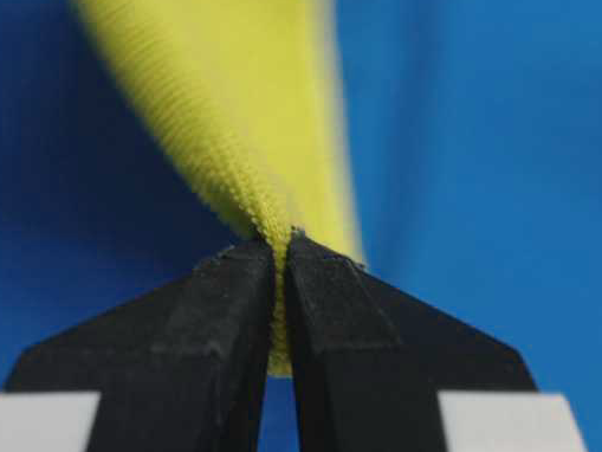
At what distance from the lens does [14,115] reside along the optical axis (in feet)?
0.796

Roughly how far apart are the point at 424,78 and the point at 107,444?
22.4cm

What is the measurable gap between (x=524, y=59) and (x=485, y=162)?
0.137 ft

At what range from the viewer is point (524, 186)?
0.274m

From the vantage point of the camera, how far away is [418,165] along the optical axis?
0.266 meters

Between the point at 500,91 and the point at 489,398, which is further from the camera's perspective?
the point at 500,91

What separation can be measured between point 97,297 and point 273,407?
68mm

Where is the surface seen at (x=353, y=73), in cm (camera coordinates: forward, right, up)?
(26.4, 1.8, 5.3)

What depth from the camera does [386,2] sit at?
26.9cm

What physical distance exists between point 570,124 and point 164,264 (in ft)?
0.511

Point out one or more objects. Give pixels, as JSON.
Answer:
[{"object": "yellow towel", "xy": [245, 123]}]

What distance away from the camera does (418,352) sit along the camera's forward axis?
3.23 inches

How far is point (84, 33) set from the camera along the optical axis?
0.819ft

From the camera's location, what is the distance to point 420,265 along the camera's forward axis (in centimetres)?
26.3

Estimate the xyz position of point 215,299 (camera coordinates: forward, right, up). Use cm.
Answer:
(10.0, -1.1, -1.0)

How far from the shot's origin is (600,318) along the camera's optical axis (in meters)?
0.275

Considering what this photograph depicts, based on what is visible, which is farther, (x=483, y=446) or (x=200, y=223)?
(x=200, y=223)
